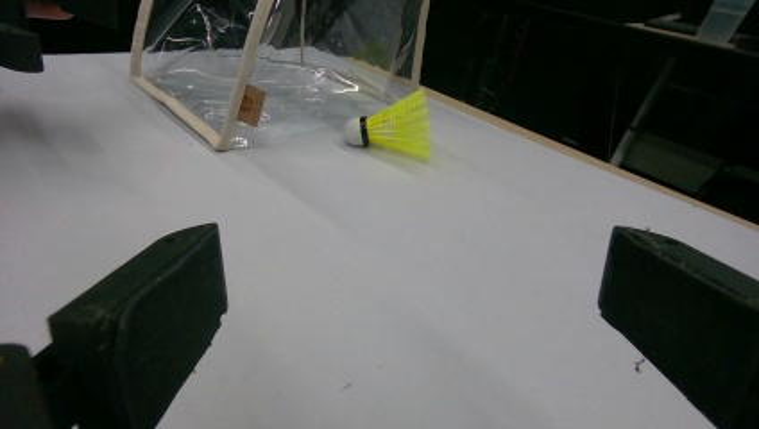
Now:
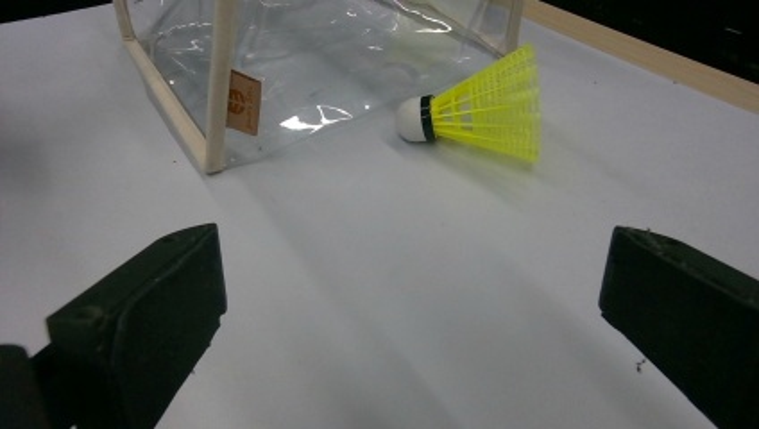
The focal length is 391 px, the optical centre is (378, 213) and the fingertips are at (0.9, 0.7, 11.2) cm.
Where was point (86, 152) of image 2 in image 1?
[121, 134]
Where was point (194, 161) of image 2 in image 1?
[206, 143]
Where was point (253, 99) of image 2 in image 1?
[258, 102]
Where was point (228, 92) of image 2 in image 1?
[242, 95]
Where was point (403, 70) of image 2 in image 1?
[343, 110]
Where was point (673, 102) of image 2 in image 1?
[509, 141]
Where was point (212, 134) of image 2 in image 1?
[227, 121]
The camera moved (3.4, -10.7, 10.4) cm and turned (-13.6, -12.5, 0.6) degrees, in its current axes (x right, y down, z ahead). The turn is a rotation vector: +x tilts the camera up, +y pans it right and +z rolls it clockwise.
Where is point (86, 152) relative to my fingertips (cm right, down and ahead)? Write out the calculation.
Same point in image 1: (121, 134)
Lens distortion: small
Without the rotation = (121, 134) rotated by (13.6, 12.5, -0.6) degrees = (215, 48)
Shift in x = 215 - 86 = 129 px
Pixels from centre = 215 - 378 = -163 px
Depth = (focal length * move right - pixels from centre * move ahead) / shift = (391 * 3.4 - (-163) * 10.4) / 129 = (1329.4 - (-1695.2)) / 129 = 3024.6 / 129 = 23.4 cm
Right of the camera ~ -17.7 cm
Down from the camera ~ -3.7 cm
Offset = (right, down, depth) - fingertips = (-17.7, -3.7, 23.4) - (0.9, 0.7, 11.2) = (-18.6, -4.4, 12.2) cm
If I closed now, would that point be between the fingertips? no
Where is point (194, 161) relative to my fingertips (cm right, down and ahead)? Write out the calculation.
Same point in image 1: (206, 143)
Lens distortion: small
Without the rotation = (206, 143) rotated by (13.6, 12.5, -0.6) degrees = (291, 51)
Shift in y = 51 - 161 = -110 px
Pixels from centre = 51 - 213 = -162 px
Depth = (focal length * move down - pixels from centre * move ahead) / shift = (391 * (-10.7) - (-162) * 10.4) / (-110) = (-4183.7 - (-1684.8)) / (-110) = -2498.9 / (-110) = 22.7 cm
Right of the camera = (x - centre x) * depth / focal length = (194 - 378) * 22.7 / 391 = -10.7 cm
Down from the camera = (y - centre y) * depth / focal length = (161 - 213) * 22.7 / 391 = -3.0 cm
Offset = (right, down, depth) - fingertips = (-10.7, -3.0, 22.7) - (0.9, 0.7, 11.2) = (-11.6, -3.7, 11.5) cm
If I closed now, would that point be between the fingertips? no
